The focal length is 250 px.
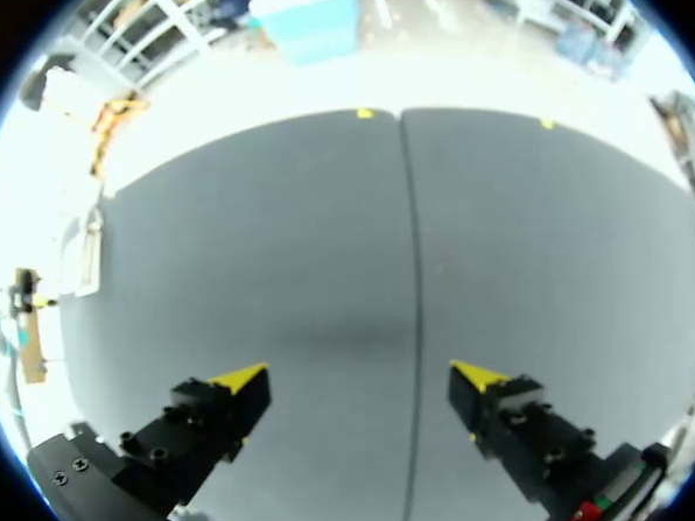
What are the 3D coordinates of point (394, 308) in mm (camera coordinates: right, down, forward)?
(46, 46, 234)

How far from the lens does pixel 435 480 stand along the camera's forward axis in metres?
0.190

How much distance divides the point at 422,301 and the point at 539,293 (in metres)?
0.137

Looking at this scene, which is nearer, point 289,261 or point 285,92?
point 289,261

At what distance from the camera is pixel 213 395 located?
68mm

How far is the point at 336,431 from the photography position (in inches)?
8.73

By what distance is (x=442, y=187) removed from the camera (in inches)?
9.61

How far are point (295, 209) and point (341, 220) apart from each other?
0.054 meters

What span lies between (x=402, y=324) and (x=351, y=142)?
0.210m

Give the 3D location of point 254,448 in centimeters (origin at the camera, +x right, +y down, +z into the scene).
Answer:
(-12.1, 23.4, 23.2)

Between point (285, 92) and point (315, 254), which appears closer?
point (315, 254)

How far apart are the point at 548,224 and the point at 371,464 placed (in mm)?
344

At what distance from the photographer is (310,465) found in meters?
0.218

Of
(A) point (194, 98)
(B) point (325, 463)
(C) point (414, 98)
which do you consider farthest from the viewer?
(A) point (194, 98)

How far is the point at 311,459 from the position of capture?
21.9cm

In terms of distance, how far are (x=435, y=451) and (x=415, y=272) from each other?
0.203 meters

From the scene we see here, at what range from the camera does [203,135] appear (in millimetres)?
322

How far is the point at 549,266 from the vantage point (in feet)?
0.690

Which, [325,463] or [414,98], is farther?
[414,98]

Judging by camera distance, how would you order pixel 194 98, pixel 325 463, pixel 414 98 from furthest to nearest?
1. pixel 194 98
2. pixel 414 98
3. pixel 325 463

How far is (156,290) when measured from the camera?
11.45 inches

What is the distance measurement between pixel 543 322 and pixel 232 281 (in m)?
0.357

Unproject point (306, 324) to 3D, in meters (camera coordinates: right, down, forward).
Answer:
(-0.043, 0.065, 0.246)
